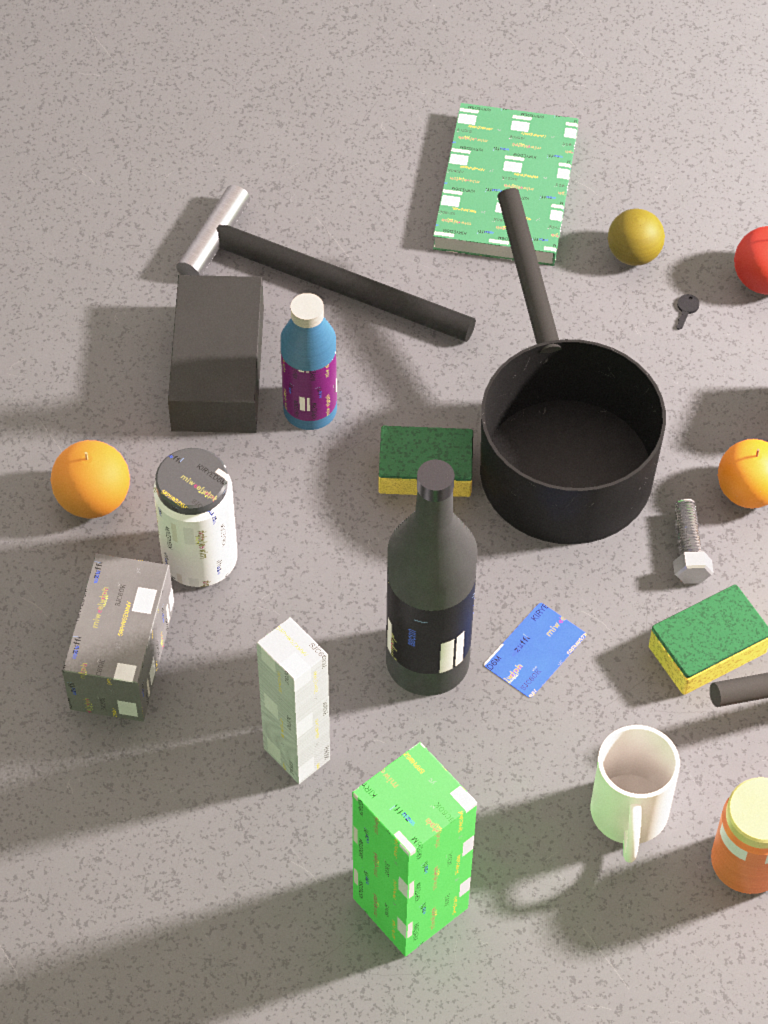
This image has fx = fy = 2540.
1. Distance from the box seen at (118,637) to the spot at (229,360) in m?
0.33 meters
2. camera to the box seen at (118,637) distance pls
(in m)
2.23 meters
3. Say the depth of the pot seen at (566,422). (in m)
2.44 meters
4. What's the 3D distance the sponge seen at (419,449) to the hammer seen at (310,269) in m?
0.25 meters
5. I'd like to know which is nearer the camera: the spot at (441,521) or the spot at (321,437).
the spot at (441,521)
